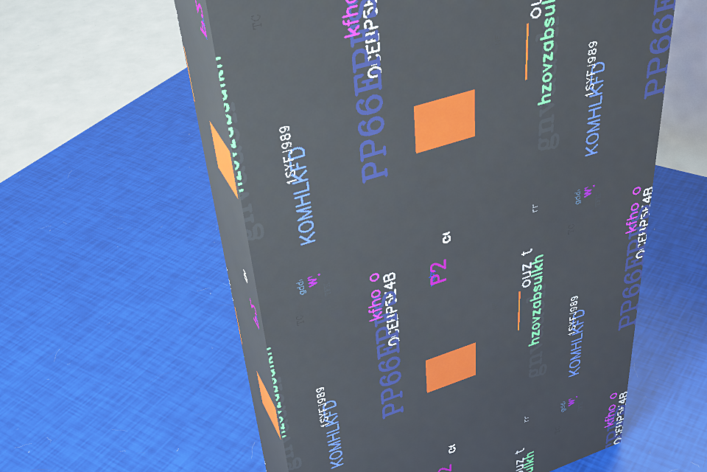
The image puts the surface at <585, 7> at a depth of 35.5 cm.
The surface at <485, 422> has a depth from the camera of 46.0 cm.
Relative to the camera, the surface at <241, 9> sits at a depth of 30.2 cm.
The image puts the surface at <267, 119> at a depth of 32.6 cm.
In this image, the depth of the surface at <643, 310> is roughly 60.1 cm.
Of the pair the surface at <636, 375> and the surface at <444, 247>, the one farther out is the surface at <636, 375>.
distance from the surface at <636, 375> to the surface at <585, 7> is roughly 27.2 cm
